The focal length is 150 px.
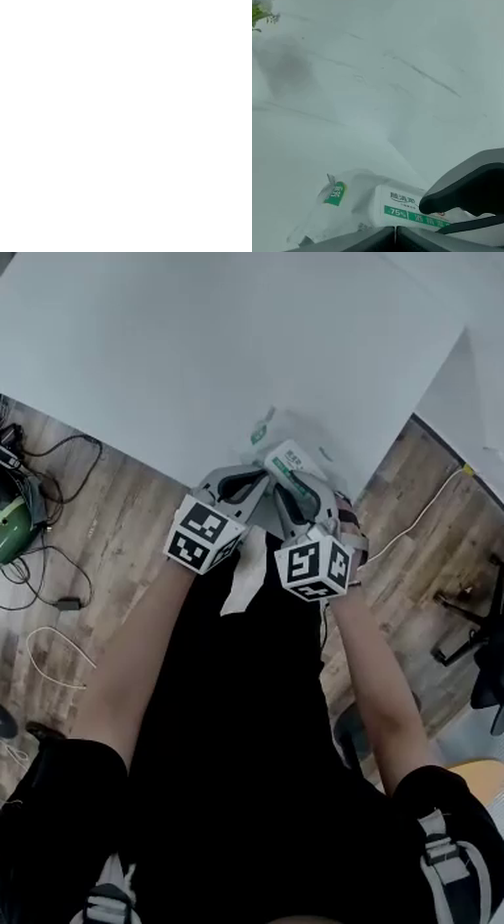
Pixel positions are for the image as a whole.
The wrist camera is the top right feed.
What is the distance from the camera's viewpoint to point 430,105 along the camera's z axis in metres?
0.708

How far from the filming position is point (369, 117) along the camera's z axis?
65.2 centimetres

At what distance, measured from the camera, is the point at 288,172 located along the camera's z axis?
0.645ft

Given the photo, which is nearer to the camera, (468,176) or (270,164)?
(468,176)

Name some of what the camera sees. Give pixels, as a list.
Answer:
- pack (375,199)

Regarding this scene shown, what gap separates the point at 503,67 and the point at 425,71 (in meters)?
0.615

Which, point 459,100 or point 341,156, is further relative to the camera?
point 459,100

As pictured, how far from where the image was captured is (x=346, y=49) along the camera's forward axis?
22.52 inches

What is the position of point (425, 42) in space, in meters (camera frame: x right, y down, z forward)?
(0.203, -0.389, 0.632)

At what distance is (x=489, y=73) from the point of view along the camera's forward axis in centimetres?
75.1

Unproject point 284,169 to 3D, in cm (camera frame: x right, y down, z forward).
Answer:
(-14.1, 5.9, 19.9)

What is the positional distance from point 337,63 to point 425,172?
71.6 centimetres

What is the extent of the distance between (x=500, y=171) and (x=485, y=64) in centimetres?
90.9

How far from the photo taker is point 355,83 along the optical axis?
0.607 metres

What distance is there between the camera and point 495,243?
0.171 ft

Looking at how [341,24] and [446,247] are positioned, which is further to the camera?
[341,24]

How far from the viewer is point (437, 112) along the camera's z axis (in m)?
0.727

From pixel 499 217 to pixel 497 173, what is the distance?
0.046m
